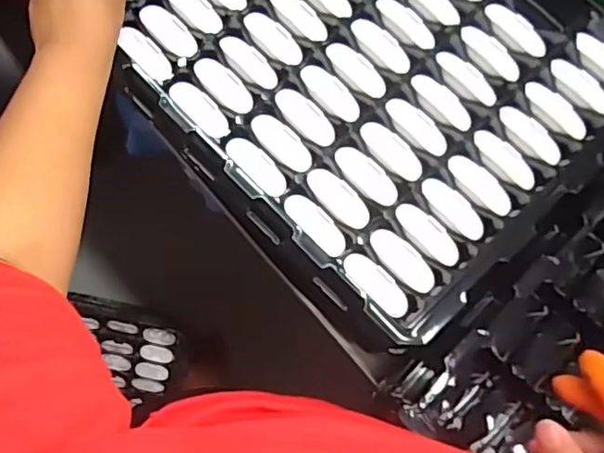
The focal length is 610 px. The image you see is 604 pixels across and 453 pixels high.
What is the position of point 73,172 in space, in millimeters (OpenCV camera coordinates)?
(-155, -37, 384)

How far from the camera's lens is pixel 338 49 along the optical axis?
56.5 cm

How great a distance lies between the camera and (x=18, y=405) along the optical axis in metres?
0.17

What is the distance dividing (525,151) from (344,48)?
6.94 inches

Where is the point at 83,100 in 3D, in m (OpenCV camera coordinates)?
(-0.156, -0.090, 0.406)

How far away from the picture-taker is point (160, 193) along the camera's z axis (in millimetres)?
1158

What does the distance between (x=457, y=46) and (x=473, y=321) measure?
0.24 metres

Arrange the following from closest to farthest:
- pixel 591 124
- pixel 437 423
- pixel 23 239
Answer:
pixel 23 239 → pixel 437 423 → pixel 591 124

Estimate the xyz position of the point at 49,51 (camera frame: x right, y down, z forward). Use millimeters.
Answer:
(-184, -128, 410)

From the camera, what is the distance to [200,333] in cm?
123.8

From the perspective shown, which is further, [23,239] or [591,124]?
[591,124]

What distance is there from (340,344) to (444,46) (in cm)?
28.4

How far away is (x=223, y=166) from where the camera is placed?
51.4 centimetres

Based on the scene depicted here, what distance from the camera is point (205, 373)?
1254mm

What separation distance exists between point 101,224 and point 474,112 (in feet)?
2.66

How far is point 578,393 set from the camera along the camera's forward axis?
426 millimetres

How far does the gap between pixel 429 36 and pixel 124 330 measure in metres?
0.77

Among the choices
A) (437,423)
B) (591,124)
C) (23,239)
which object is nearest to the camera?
(23,239)

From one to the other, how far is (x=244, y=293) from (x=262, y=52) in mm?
722

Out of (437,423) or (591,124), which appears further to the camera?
(591,124)

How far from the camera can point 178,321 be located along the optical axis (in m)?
1.24

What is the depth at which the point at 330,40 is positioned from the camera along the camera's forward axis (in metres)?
0.56
